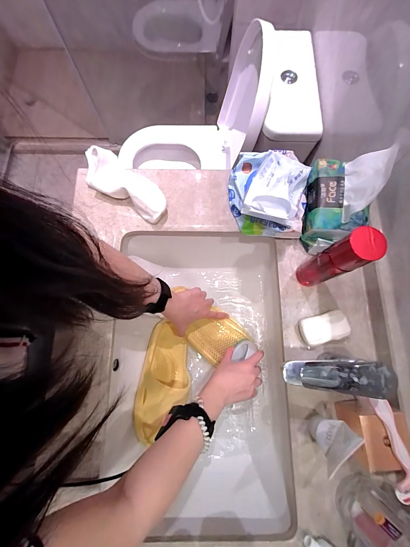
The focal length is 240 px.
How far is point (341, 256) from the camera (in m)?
0.355
